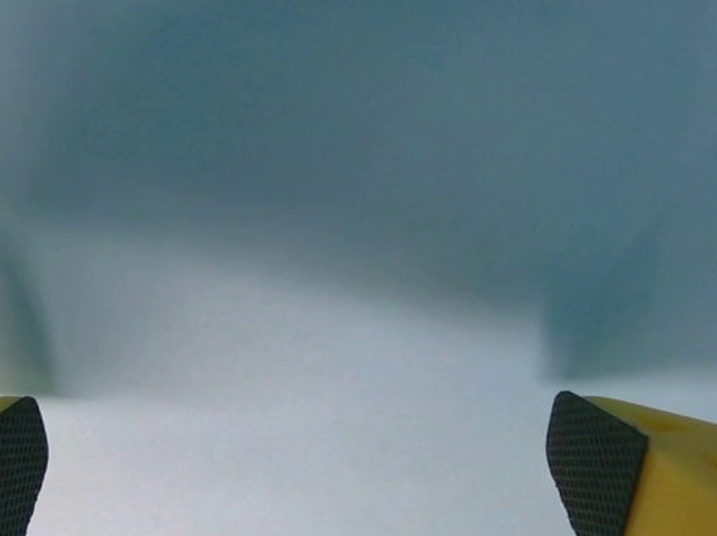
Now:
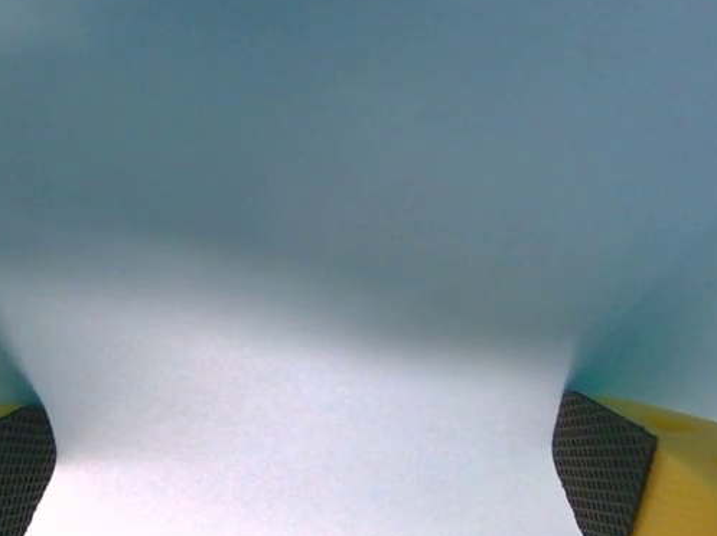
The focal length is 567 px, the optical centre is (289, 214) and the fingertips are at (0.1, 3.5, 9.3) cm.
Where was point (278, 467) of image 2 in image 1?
[267, 429]
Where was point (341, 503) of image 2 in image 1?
[326, 466]
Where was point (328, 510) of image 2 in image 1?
[313, 474]
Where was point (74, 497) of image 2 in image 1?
[81, 458]
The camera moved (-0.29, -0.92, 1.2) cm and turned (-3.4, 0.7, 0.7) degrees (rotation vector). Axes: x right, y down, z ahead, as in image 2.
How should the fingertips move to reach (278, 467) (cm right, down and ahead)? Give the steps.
Match in image 1: (267, 429)
Lens distortion: small
Corrected for the turn = (267, 429) rotated by (3.4, -0.7, -0.7) degrees = (263, 392)
Disparity in y = 392 − 467 = -75 px
Pixels from centre = 392 − 214 = 178 px
Depth = (focal length × move down − pixels from centre × move ahead) / disparity = (567 × (-0.92) − 178 × 1.2) / (-75) = (-521.64 − 213.6) / (-75) = -735.24 / (-75) = 9.8 cm
Right of the camera = (x − centre x) × depth / focal length = (278 − 289) × 9.8 / 567 = -0.2 cm
Down from the camera = (y − centre y) × depth / focal length = (467 − 214) × 9.8 / 567 = 4.4 cm
From the fingertips = (right, down, depth) − fingertips = (-0.2, 4.4, 9.8) − (0.1, 3.5, 9.3) = (-0.3, 0.9, 0.5) cm
Between the fingers? maybe
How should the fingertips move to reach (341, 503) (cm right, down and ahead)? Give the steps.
Match in image 1: (326, 466)
Lens distortion: small
Corrected for the turn = (326, 466) rotated by (3.4, -0.7, -0.7) degrees = (321, 426)
Disparity in y = 426 − 503 = -77 px
Pixels from centre = 426 − 214 = 212 px
Depth = (focal length × move down − pixels from centre × move ahead) / disparity = (567 × (-0.92) − 212 × 1.2) / (-77) = (-521.64 − 254.4) / (-77) = -776.04 / (-77) = 10.1 cm
Right of the camera = (x − centre x) × depth / focal length = (341 − 289) × 10.1 / 567 = 0.9 cm
Down from the camera = (y − centre y) × depth / focal length = (503 − 214) × 10.1 / 567 = 5.1 cm
From the fingertips = (right, down, depth) − fingertips = (0.9, 5.1, 10.1) − (0.1, 3.5, 9.3) = (0.8, 1.6, 0.8) cm
Between the fingers? no
